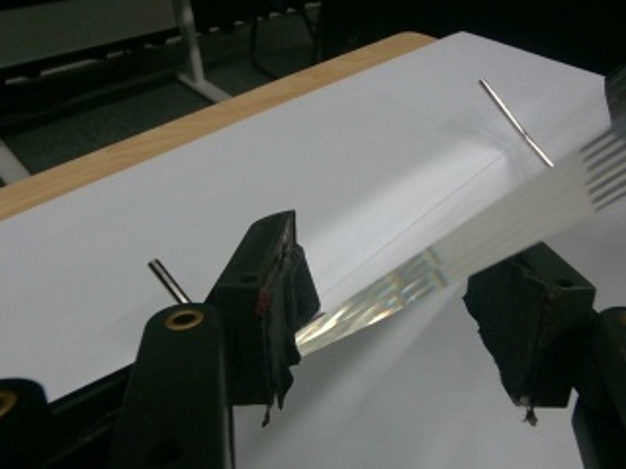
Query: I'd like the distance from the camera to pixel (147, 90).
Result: 180.6 cm
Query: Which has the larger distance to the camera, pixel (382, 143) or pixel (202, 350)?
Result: pixel (382, 143)
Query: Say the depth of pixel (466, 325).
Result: 23.2 cm
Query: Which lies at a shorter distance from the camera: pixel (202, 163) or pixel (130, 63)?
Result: pixel (202, 163)
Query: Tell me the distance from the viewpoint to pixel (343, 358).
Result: 21.8 cm
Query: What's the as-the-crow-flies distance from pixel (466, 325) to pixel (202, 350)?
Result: 19.8 cm
